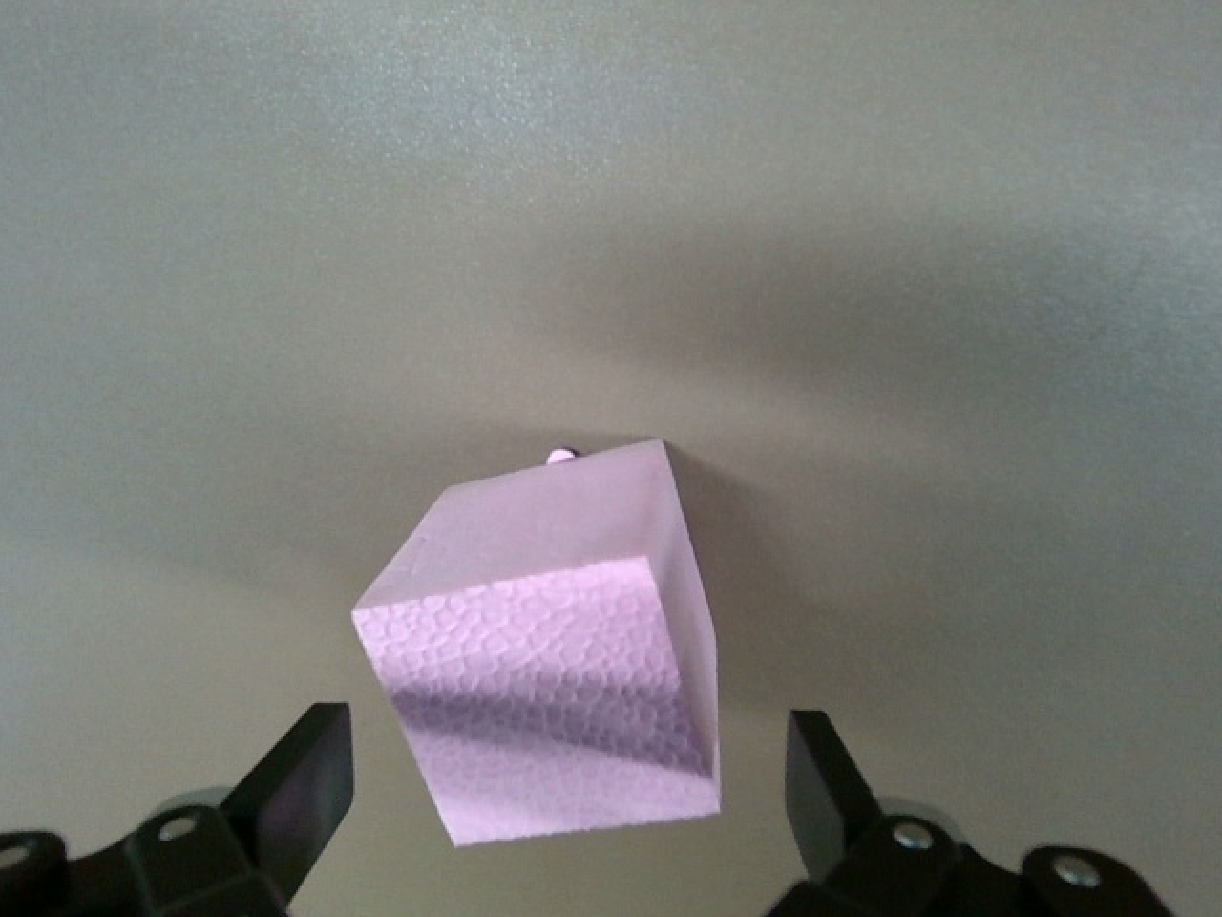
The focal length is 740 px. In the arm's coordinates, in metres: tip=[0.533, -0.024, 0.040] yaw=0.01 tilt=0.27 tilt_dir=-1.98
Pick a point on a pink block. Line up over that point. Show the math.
Pink block: at (537, 625)
Where the gripper would land: (570, 746)
Error right in the picture ≈ -0.003 m
Error up in the picture ≈ 0.040 m
Picture right, in the arm's axes = (cos(yaw), sin(yaw)) = (cos(0.01), sin(0.01)) = (1.000, 0.010)
Picture up, in the arm's axes = (-sin(yaw), cos(yaw)) = (-0.010, 1.000)
Move = error right · picture right + error up · picture up = -0.003 · (1.000, 0.010) + 0.040 · (-0.010, 1.000) = (-0.003, 0.040) m
Target = tip + move = (0.533, -0.024) + (-0.003, 0.040) = (0.530, 0.016) m
Length of the move = √((-0.003)² + 0.040²) = 0.040 m
Lined up to begin with (within 0.02 m)? 0.040 ≥ 0.02, so no
